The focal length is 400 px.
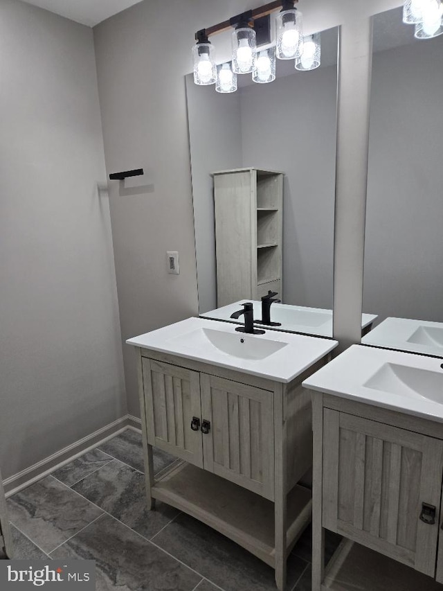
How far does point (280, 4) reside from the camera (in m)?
1.55

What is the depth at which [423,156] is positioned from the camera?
1458mm

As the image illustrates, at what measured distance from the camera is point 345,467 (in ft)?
4.20

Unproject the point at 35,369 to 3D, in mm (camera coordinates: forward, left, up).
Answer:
(2230, 1042, -415)

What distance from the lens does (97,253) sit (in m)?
2.49

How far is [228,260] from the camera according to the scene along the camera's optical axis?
6.77 ft

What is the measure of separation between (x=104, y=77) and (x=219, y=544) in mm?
2542

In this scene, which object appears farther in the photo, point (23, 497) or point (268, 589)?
point (23, 497)

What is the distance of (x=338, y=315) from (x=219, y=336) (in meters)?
0.57

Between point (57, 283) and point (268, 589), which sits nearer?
point (268, 589)

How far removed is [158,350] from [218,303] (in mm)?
519

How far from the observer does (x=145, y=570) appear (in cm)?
164

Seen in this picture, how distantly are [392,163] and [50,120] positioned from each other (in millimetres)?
1783

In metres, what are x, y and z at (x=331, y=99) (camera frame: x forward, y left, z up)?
(1.59, -0.44, 0.79)

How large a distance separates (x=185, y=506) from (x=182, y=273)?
3.86ft

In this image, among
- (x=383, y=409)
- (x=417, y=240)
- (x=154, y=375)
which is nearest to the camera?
(x=383, y=409)

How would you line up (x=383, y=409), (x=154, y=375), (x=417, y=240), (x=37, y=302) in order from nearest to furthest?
(x=383, y=409) < (x=417, y=240) < (x=154, y=375) < (x=37, y=302)

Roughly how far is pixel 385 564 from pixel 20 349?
6.47 feet

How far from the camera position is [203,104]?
198 cm

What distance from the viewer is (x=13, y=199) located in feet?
6.76

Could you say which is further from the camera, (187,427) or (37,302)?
(37,302)

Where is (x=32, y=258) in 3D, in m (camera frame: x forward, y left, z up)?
(2.16, 1.03, 0.20)

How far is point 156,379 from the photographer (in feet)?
5.94
